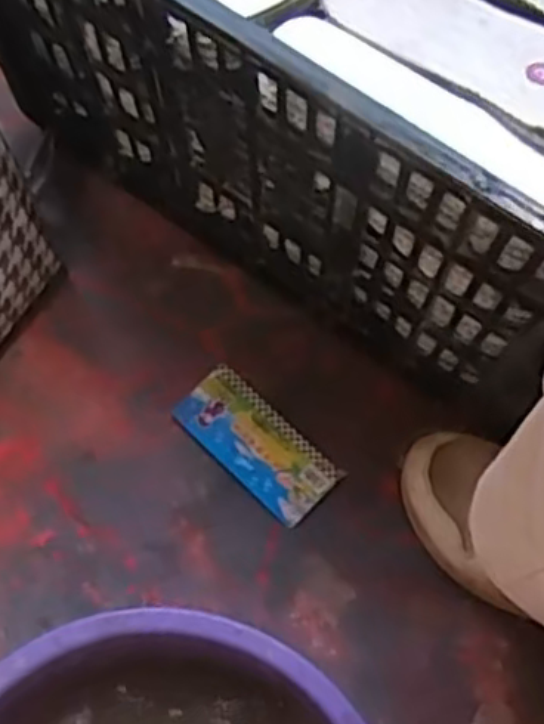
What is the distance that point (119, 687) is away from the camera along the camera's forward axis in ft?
1.768

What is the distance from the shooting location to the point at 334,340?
2.204 feet

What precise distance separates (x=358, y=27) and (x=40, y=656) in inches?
16.13

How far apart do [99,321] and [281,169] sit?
8.60 inches

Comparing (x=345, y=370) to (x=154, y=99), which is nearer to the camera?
(x=154, y=99)

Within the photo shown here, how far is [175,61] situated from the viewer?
51.2 cm

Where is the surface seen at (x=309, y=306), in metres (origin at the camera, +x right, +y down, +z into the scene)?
(0.029, -0.043, 0.681)

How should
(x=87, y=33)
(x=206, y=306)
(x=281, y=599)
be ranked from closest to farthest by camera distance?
(x=87, y=33) < (x=281, y=599) < (x=206, y=306)

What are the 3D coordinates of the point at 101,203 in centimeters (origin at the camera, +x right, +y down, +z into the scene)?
(-13.8, -12.8, 70.8)

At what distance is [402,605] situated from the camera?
0.615 m

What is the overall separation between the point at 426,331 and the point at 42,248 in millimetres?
288

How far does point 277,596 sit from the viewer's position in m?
0.616

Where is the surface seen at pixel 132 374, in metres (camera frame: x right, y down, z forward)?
(-0.109, 0.010, 0.673)

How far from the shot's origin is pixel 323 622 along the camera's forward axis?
60.9 cm

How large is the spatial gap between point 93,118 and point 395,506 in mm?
373

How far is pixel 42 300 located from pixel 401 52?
33.7 cm

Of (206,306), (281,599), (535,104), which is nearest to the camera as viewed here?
(535,104)

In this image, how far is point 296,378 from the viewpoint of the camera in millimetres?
663

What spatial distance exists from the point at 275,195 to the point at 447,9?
150mm

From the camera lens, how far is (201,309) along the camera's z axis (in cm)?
68.0

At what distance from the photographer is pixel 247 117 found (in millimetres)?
514

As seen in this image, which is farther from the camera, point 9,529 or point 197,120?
point 9,529
